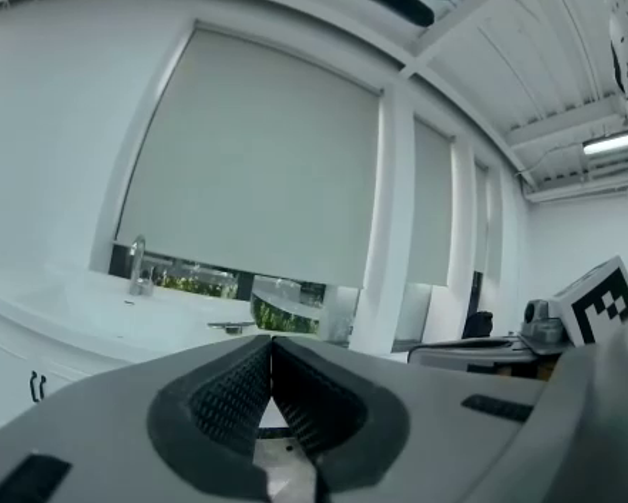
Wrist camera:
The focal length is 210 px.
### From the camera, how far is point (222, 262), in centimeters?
83.0

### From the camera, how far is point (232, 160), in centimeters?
81.2

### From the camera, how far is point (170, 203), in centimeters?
68.1

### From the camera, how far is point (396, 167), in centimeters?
130.3

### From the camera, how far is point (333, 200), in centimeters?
115.7

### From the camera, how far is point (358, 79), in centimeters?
125.5

